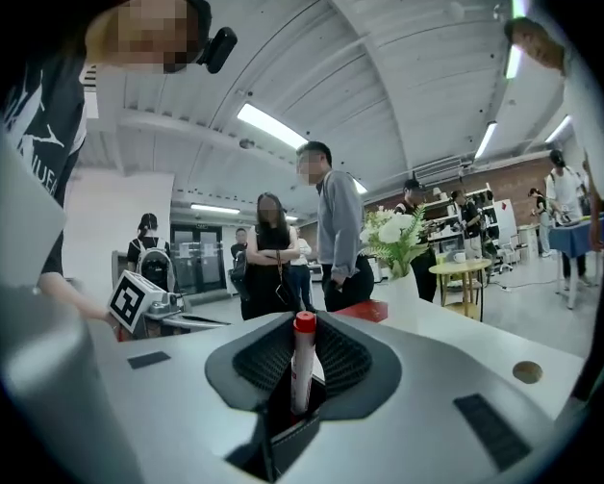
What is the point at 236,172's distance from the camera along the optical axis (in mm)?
2571

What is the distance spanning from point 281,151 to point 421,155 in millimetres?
2967

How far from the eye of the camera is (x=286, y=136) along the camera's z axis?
1492 millimetres

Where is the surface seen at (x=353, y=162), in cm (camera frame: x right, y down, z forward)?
(106.7, -166.8, 270.0)

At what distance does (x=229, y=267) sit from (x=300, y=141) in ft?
15.816

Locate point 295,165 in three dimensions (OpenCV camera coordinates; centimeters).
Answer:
(-12.9, -151.2, 269.0)

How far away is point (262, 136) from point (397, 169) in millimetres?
3186

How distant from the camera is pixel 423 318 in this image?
343 millimetres

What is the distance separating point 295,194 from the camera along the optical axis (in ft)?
12.732

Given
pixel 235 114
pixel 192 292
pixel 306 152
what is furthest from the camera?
pixel 192 292

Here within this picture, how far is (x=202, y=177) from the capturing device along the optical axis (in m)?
2.461

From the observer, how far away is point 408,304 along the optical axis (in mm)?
250

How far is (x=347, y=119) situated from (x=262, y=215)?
6.328 feet

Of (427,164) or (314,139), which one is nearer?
(314,139)

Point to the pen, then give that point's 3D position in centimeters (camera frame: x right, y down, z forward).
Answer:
(301, 367), at (-0.1, 10.3, 9.8)

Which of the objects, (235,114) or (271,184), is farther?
(271,184)

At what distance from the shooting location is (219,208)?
3.122m

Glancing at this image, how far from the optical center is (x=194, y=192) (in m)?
2.905
